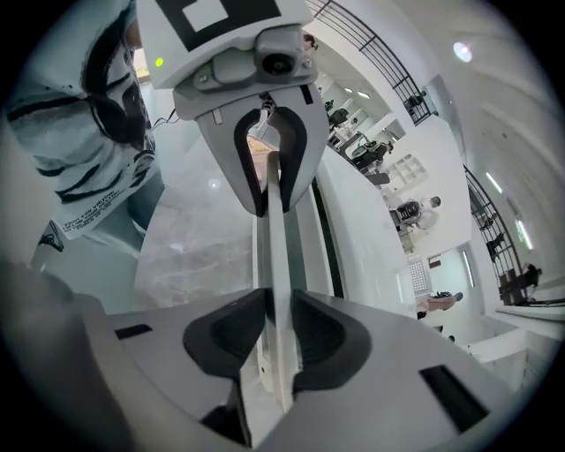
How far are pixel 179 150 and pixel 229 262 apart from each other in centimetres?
39.3

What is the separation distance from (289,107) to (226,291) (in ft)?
1.09

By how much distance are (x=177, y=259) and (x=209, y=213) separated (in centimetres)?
13.6

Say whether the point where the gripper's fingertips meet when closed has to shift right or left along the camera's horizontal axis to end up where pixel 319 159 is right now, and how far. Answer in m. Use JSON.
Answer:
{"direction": "right", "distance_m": 0.041}

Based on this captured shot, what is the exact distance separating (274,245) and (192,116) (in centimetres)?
12.5

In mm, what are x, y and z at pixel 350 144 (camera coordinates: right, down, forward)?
(2215, -2545, 3566)

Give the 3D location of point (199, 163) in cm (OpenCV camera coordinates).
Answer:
(-25.5, -19.2, 36.2)

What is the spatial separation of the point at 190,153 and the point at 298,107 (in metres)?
0.44

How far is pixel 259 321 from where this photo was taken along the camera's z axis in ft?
0.29

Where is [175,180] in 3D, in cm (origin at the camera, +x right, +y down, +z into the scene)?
(-29.0, -12.1, 30.0)

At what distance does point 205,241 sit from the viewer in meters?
0.29

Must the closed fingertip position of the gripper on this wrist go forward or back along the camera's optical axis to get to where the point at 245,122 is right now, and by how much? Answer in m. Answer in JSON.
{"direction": "back", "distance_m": 0.021}

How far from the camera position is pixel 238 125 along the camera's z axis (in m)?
0.08

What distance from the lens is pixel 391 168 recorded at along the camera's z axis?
321.4 cm

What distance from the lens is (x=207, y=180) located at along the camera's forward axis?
353 millimetres

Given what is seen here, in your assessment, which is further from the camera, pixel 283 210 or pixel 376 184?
pixel 376 184

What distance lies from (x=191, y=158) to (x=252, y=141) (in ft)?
0.77

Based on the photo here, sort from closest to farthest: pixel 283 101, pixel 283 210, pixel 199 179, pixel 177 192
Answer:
pixel 283 101
pixel 283 210
pixel 177 192
pixel 199 179

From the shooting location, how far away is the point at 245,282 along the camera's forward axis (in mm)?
301

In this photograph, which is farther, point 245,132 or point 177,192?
point 177,192

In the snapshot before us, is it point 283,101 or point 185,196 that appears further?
point 185,196

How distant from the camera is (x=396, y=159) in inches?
122.19

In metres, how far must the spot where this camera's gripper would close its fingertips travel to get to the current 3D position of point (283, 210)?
0.07

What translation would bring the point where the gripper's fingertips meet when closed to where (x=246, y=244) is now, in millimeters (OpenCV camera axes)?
(-82, 0, 233)

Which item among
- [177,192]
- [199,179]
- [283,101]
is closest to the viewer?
[283,101]

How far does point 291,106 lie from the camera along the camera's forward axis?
82mm

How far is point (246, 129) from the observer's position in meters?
0.09
